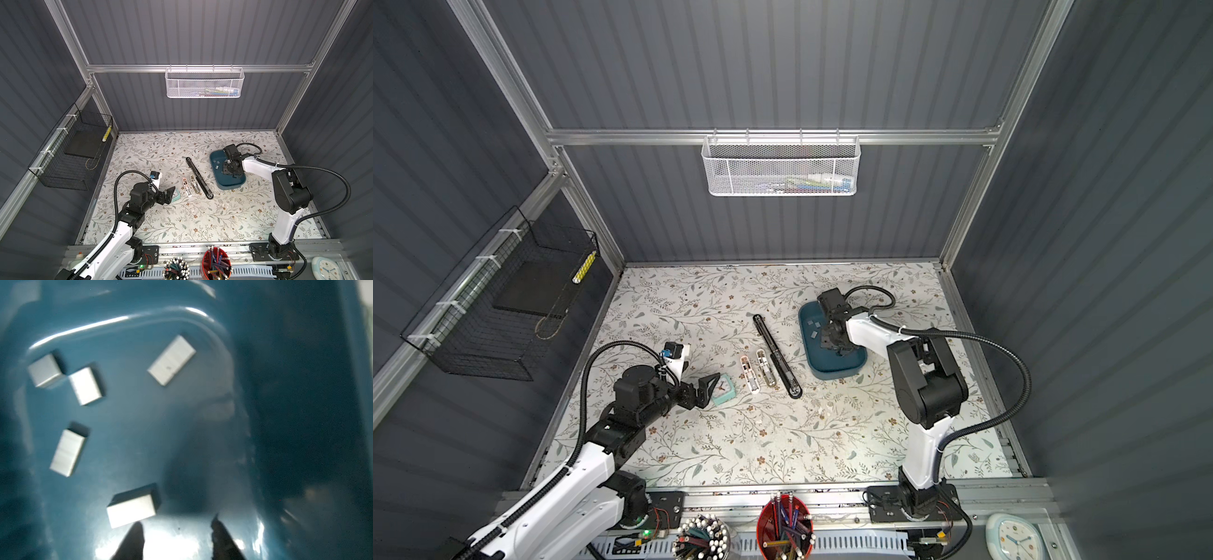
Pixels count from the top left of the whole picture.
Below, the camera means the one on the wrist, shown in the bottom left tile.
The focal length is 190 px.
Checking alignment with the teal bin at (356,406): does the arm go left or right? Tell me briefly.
To reach the teal bin at (356,406), the hand has to go right.

